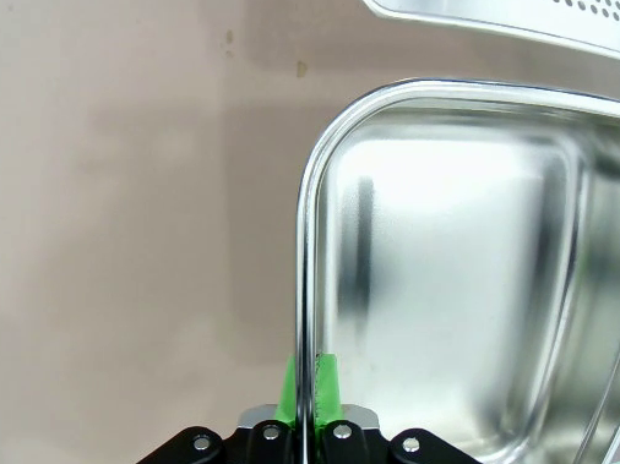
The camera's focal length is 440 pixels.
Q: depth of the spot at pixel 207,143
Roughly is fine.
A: 32 centimetres.
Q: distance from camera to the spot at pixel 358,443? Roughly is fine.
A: 10 centimetres.
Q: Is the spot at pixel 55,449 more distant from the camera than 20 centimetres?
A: Yes.
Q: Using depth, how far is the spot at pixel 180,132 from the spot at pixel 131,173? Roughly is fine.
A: 5 centimetres.
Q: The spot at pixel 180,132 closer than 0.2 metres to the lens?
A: No.
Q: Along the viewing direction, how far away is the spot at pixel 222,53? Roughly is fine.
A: 31 centimetres.
